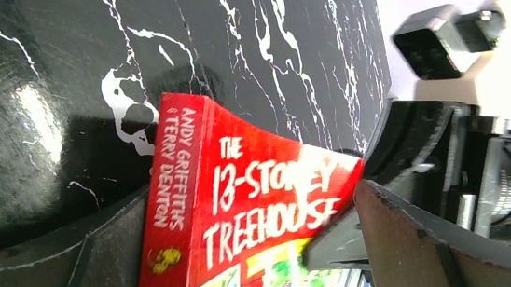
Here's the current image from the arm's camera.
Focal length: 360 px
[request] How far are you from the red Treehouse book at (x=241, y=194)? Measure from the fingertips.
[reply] 0.4 inches
